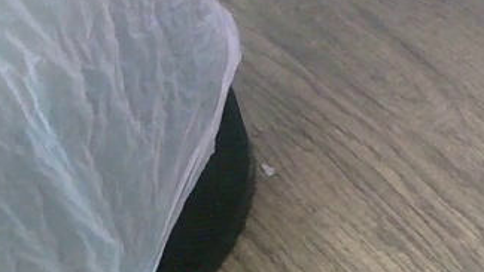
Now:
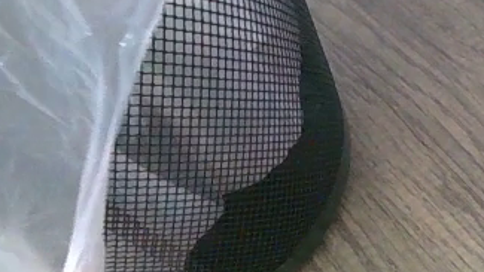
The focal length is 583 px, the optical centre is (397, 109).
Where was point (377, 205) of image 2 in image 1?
[317, 249]
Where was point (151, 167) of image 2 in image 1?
moved
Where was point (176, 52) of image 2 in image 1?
moved
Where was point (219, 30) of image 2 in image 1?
moved
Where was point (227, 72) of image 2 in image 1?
moved
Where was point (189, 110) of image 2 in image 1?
moved
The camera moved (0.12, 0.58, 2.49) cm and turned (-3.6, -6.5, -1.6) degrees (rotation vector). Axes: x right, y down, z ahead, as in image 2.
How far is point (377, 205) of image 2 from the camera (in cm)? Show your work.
In image 1: (317, 249)
Lens distortion: small
With the camera's turn undone = (317, 249) rotated by (3.6, 6.5, 1.6) degrees = (381, 208)
Parallax in x = 381 - 377 = 4 px, too small to triangulate
Depth by eye: about 30.6 cm
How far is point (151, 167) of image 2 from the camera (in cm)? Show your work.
In image 1: it moved, so can't triangulate
Depth by eye: about 20.9 cm
